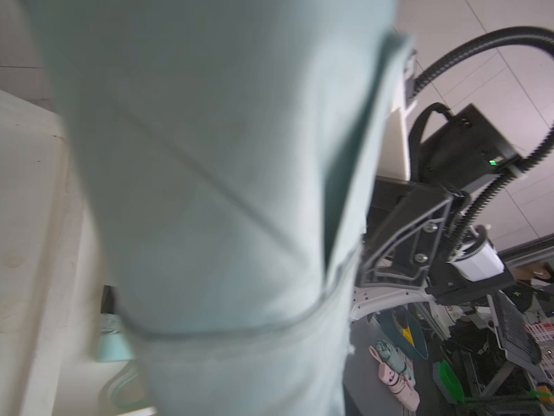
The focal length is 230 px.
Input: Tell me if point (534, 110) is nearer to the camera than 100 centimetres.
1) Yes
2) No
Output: 1
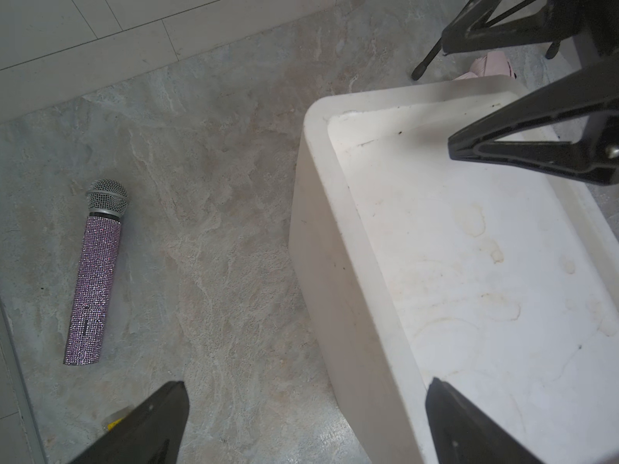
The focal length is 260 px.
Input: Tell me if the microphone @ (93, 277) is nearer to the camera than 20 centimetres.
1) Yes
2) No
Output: 2
